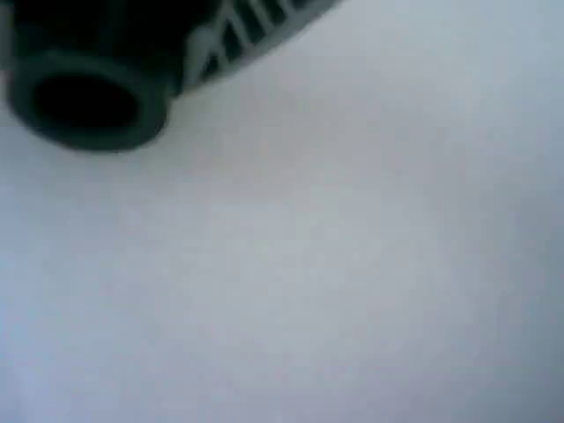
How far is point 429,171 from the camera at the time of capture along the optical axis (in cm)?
13.6

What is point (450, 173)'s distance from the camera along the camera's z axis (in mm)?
135

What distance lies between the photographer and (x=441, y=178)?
136 mm

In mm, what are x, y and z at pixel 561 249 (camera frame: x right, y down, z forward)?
(101, 16, 142)

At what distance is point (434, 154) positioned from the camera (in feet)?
0.436

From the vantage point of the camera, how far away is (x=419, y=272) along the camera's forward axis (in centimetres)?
15.4

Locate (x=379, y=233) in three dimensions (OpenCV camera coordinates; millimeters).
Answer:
(38, 11, 149)

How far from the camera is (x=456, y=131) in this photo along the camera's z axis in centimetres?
12.9

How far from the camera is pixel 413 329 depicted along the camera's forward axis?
167 millimetres

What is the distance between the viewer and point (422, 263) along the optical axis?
0.500 ft
